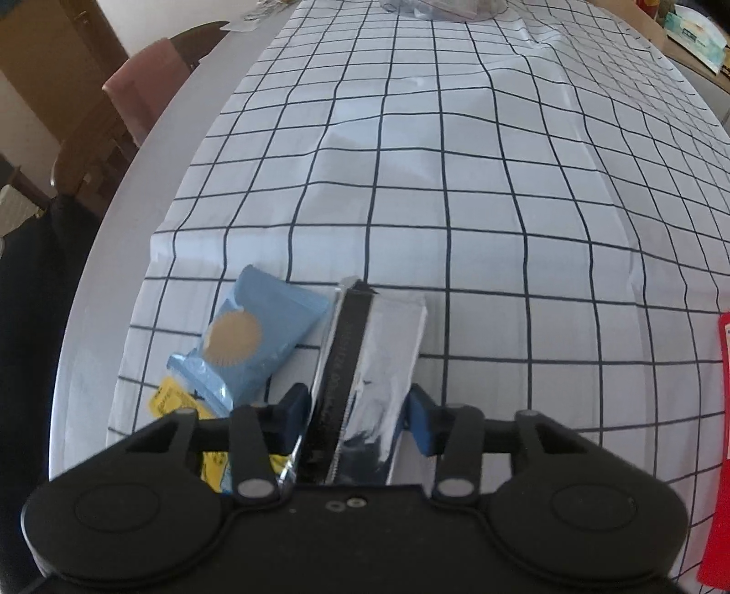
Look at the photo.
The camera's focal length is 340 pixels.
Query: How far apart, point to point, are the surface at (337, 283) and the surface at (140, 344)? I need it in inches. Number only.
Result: 5.8
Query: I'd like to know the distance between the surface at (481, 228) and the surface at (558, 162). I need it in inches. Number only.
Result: 4.1
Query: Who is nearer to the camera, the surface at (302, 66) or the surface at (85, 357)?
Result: surface at (85, 357)
